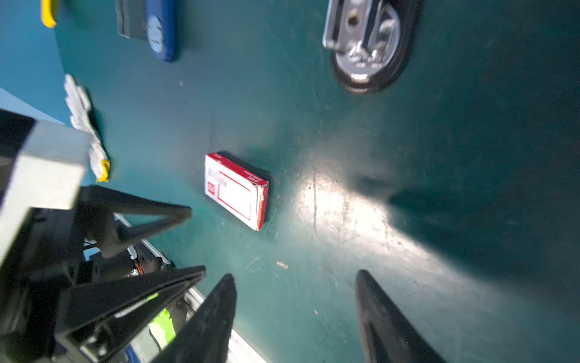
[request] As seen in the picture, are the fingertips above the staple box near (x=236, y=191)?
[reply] No.
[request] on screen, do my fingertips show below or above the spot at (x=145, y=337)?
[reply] Above.
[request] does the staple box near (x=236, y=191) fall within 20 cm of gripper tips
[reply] Yes.
